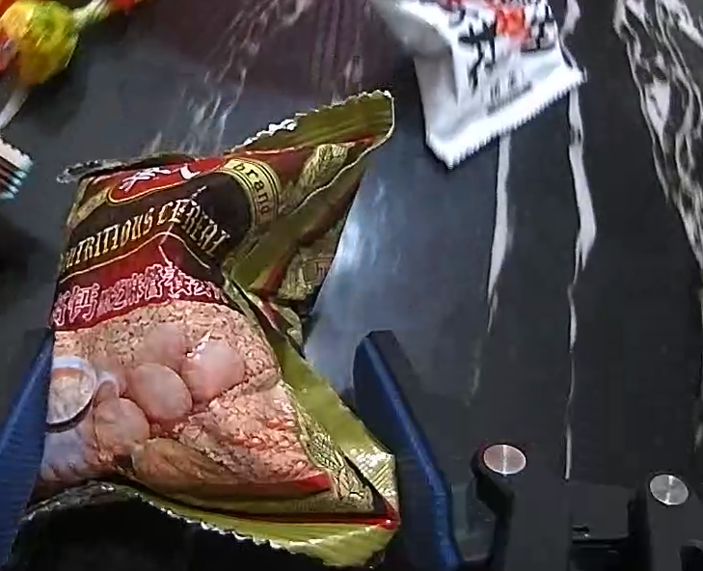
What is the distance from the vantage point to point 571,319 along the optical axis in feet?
0.527

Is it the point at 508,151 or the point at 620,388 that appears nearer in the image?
the point at 620,388

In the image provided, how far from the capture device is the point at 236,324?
0.096 metres

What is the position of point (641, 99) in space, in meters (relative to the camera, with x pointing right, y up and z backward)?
(0.118, 0.066, -0.207)

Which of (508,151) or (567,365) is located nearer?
(567,365)

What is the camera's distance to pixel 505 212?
0.564 ft

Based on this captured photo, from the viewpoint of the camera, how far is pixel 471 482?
8.2cm

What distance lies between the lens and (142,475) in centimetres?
9.0

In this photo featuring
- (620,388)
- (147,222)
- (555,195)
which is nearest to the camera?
(147,222)

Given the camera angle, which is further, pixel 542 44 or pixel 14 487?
pixel 542 44

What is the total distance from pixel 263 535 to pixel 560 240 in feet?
0.406

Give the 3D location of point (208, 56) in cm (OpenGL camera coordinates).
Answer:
(-4.5, 7.5, -18.0)

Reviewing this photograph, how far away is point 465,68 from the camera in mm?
163

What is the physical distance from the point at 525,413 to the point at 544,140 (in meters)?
0.091

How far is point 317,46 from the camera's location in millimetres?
189

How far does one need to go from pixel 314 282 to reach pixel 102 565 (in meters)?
0.080

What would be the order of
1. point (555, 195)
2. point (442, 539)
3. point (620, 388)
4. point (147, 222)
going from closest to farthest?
point (442, 539), point (147, 222), point (620, 388), point (555, 195)

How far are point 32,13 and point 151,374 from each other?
125 mm

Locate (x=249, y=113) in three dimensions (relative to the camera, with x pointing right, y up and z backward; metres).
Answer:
(-0.030, 0.052, -0.171)

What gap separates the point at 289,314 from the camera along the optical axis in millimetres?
127

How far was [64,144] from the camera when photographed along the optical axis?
0.156 metres

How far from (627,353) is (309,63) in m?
0.135

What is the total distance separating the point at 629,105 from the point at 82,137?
0.196m
